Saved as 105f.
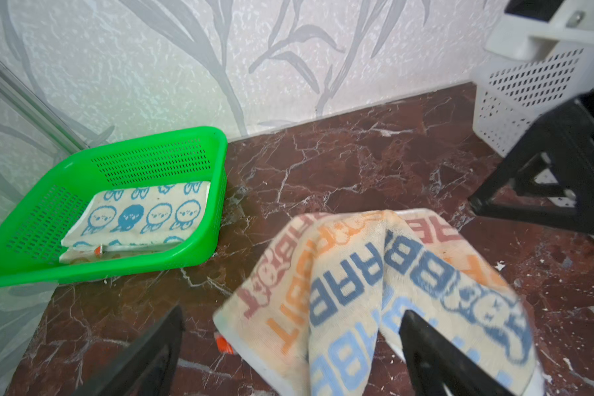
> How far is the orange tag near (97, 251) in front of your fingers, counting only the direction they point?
9.5 inches.
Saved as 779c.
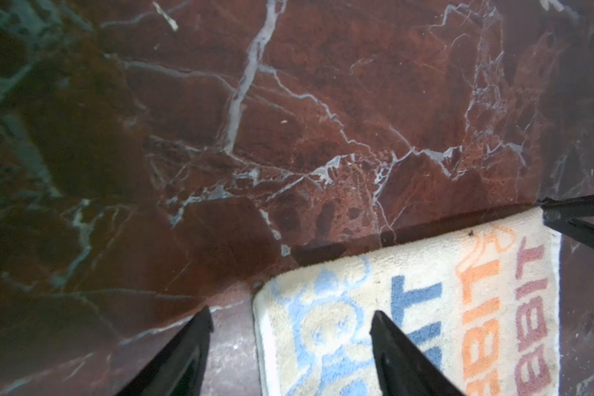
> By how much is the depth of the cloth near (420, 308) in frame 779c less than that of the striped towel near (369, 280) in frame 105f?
4.7 inches.
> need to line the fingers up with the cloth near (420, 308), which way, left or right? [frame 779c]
Right.
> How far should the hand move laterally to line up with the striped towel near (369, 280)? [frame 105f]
3.7 inches right.
